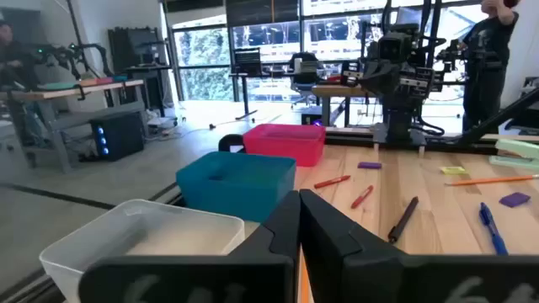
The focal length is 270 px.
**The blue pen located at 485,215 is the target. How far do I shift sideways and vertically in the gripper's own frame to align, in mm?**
Right 306 millimeters, down 167 millimeters

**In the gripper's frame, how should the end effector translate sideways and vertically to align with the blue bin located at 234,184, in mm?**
Left 68 millimeters, down 127 millimeters

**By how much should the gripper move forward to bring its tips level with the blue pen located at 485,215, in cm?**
25.2 centimeters

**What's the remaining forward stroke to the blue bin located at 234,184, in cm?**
27.2 centimeters

